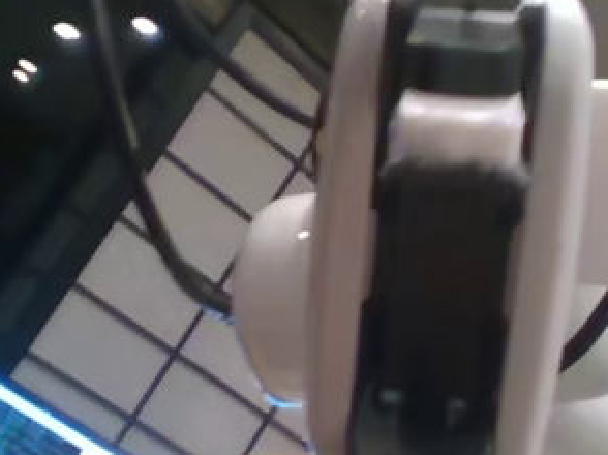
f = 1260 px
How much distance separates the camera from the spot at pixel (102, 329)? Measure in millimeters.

2848

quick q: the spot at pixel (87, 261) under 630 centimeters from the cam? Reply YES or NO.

YES.

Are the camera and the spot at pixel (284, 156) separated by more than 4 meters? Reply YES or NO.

NO.

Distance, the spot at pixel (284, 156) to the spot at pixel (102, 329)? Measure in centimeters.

71.0

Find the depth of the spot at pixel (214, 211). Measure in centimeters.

316.5

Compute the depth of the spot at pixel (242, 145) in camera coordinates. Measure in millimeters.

3221

